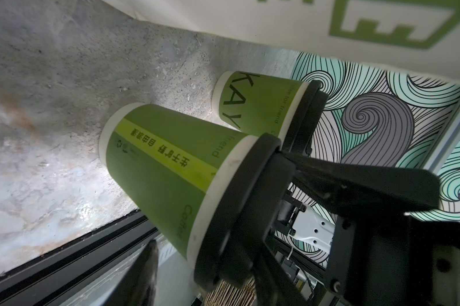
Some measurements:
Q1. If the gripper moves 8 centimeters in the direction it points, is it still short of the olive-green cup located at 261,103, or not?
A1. Yes.

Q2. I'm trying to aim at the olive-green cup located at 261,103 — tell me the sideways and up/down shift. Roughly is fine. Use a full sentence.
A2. The lateral and vertical move bringing the gripper in line with the olive-green cup located at 261,103 is 7 centimeters right and 2 centimeters up.

